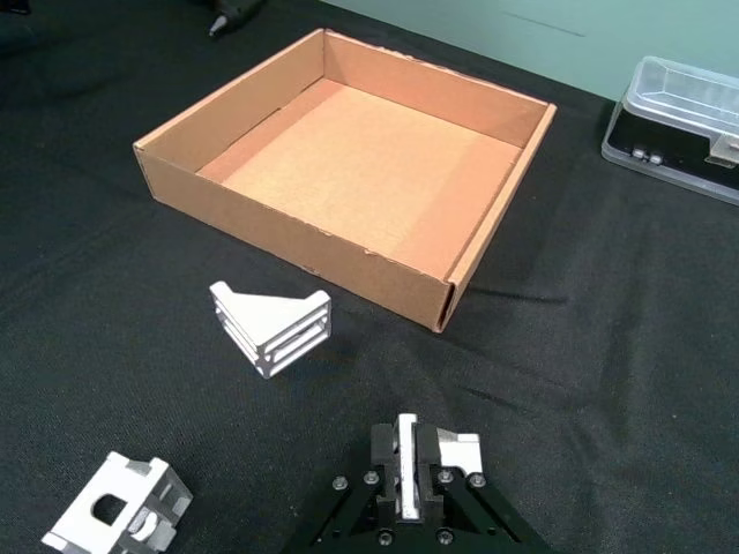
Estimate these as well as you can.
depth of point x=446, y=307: 9 in
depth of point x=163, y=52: 16 in
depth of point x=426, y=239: 11 in
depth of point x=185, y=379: 8 in
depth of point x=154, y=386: 8 in
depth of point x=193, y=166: 12 in
